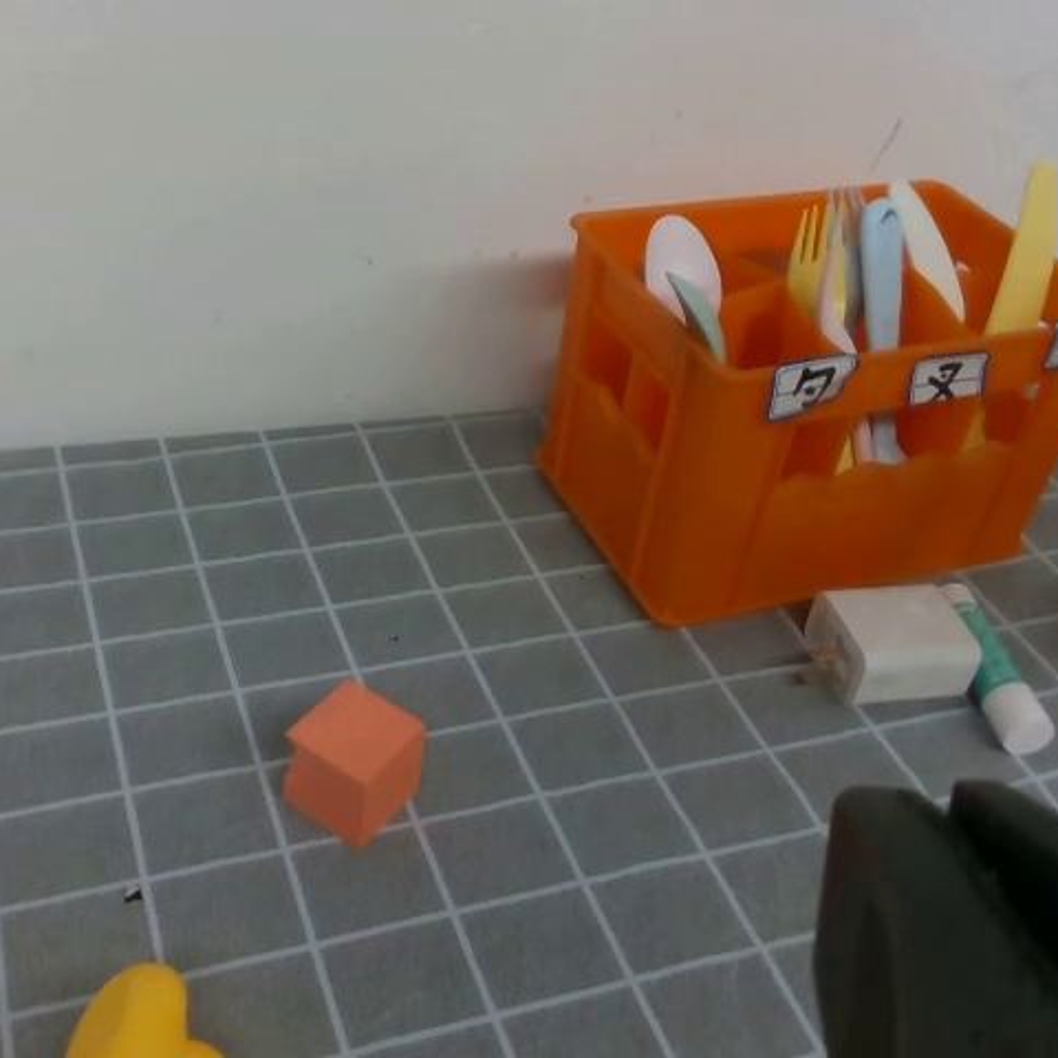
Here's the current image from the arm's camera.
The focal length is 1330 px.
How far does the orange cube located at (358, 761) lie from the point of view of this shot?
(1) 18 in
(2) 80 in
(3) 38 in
1
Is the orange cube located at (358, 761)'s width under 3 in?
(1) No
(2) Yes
2
